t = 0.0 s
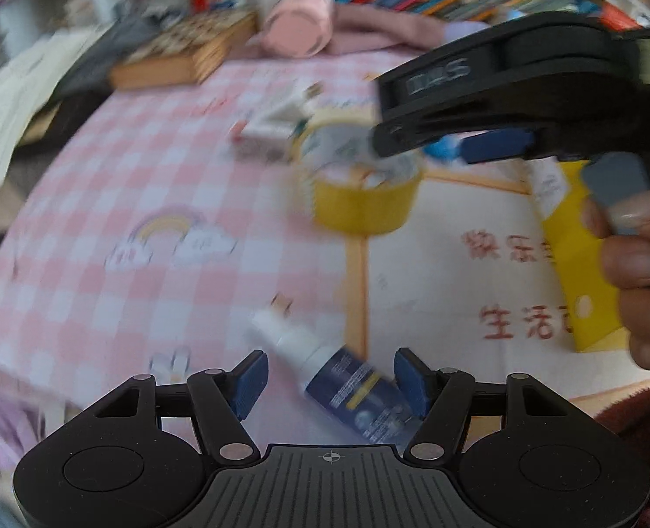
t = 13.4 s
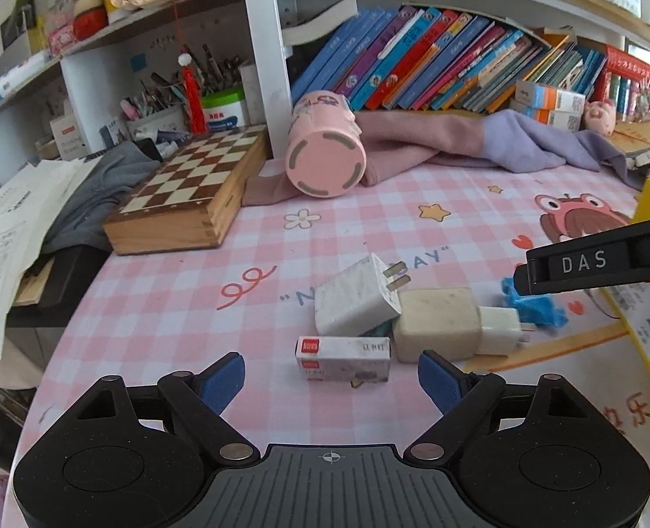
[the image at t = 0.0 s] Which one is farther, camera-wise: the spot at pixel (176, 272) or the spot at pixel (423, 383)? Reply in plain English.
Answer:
Looks like the spot at pixel (176, 272).
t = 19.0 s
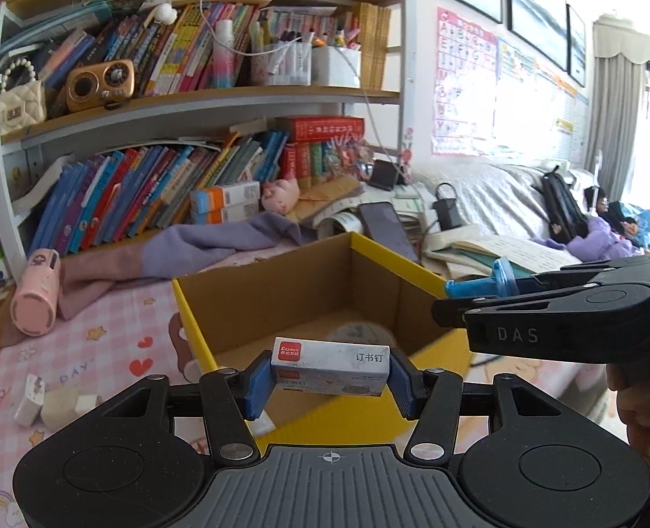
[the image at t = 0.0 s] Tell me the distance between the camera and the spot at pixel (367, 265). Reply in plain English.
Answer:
21.3 centimetres from the camera.
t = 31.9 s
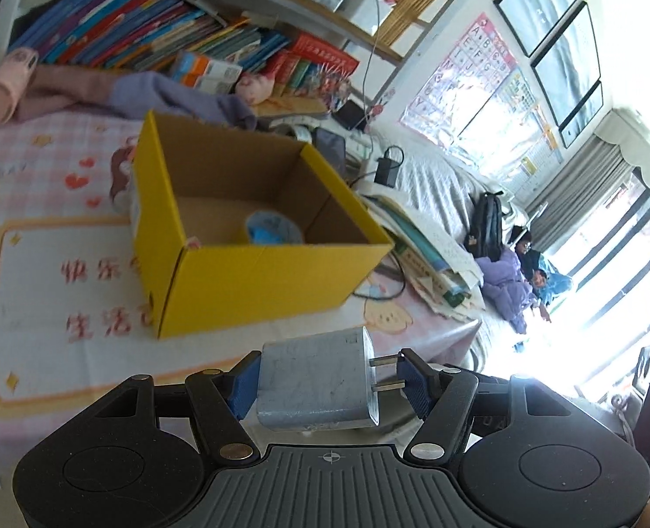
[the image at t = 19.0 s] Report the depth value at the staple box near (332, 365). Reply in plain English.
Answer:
Roughly 12.4 centimetres.
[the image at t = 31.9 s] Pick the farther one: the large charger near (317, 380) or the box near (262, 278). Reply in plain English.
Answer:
The box sits farther back.
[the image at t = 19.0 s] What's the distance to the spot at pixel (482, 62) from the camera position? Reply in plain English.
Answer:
122.7 centimetres from the camera.
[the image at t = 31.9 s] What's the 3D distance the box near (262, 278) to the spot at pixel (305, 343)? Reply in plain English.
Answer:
I'd say 14.3 centimetres.
